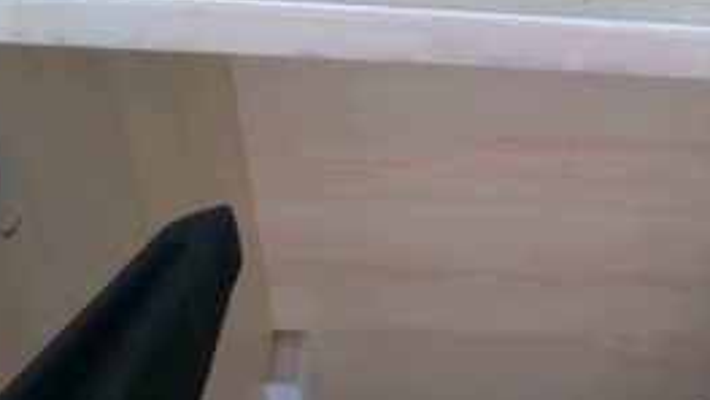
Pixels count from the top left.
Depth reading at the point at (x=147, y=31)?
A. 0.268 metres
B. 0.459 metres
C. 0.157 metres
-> A
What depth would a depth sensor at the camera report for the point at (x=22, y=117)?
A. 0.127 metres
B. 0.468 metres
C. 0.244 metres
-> B
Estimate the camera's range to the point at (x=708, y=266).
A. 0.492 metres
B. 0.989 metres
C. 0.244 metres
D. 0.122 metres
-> B
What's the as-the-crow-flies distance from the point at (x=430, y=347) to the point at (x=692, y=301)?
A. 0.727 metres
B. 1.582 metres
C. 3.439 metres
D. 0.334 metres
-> D
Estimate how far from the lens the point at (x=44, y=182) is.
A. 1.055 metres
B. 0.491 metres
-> B
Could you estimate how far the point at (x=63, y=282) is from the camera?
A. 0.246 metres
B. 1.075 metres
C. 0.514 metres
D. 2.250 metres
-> C
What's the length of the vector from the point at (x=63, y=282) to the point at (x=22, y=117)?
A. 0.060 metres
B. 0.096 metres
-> B
